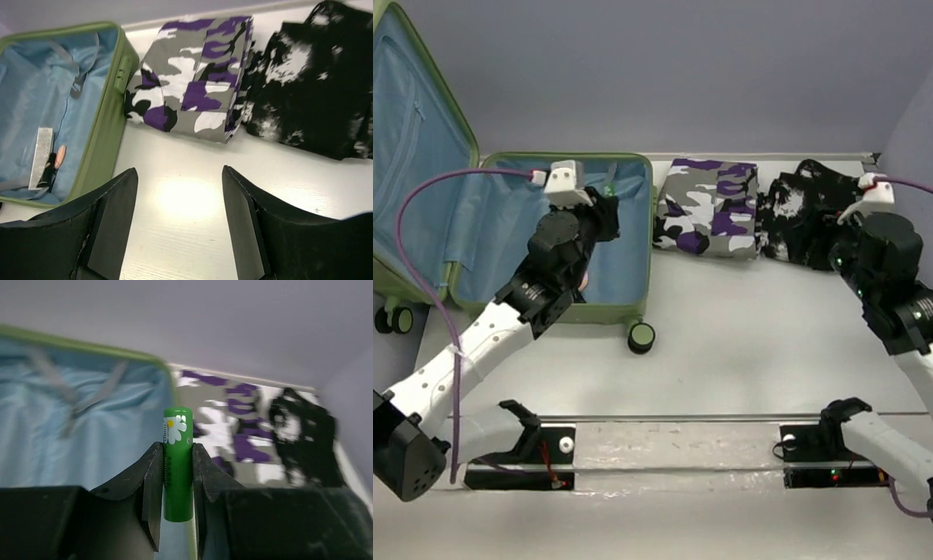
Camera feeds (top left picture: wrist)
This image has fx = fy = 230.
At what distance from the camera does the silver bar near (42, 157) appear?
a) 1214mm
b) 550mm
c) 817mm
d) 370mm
b
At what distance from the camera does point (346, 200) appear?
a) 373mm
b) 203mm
a
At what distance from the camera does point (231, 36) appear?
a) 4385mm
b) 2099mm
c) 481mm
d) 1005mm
c
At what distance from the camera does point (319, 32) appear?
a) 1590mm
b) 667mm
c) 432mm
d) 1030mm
c
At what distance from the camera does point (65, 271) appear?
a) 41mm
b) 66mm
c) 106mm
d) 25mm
b
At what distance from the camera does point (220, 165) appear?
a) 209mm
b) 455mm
b
